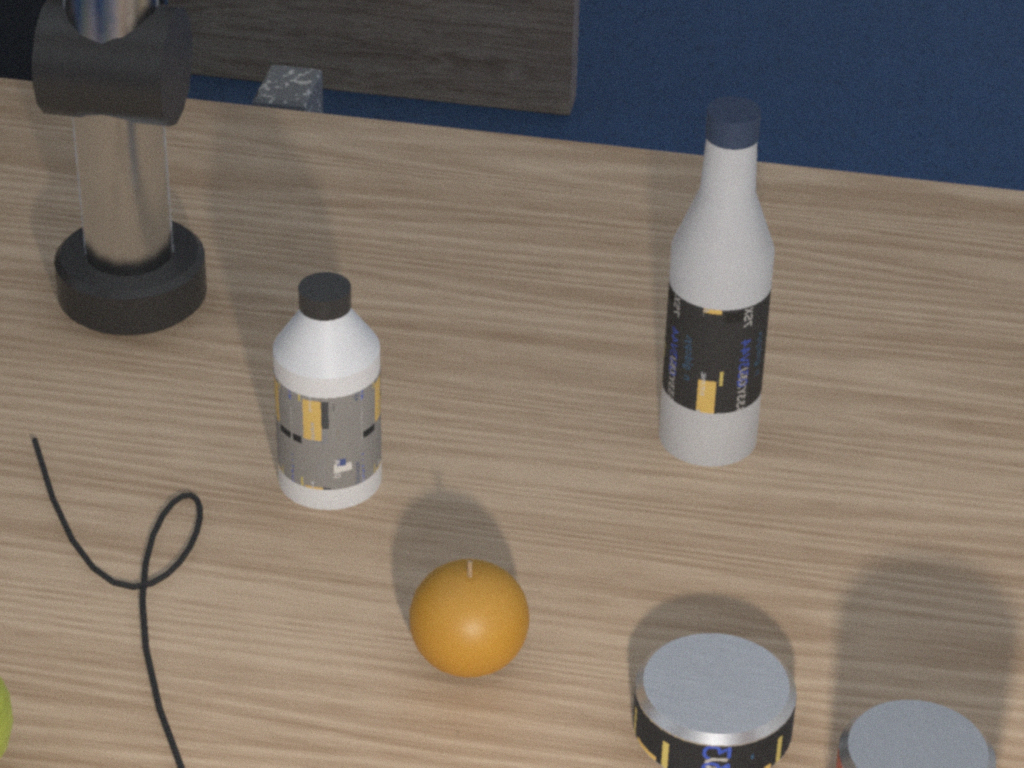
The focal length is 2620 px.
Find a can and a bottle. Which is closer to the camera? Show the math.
Can: at (714, 704), depth ≈ 136.2 cm
Bottle: at (718, 300), depth ≈ 150.5 cm
Depths: 136.2 < 150.5
Closer to the camera: can
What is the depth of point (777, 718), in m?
1.356
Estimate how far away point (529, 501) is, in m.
1.548
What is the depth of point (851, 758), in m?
1.227
